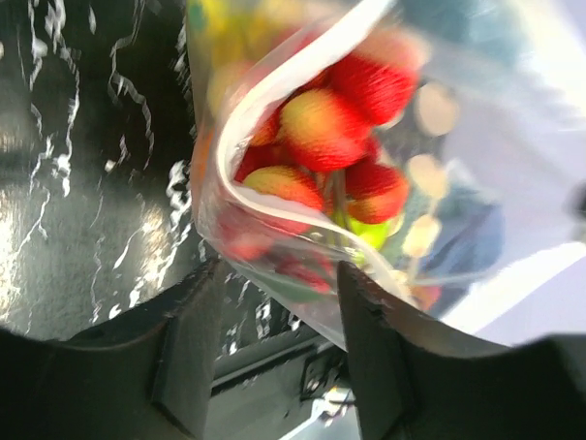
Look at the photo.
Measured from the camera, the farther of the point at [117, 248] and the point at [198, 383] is the point at [117, 248].
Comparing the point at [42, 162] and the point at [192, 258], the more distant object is the point at [192, 258].
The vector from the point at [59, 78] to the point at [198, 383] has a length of 9 in.
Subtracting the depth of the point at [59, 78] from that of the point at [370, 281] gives -4 in.
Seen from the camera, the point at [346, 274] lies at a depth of 5 in.
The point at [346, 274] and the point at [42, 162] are 9 in apart.
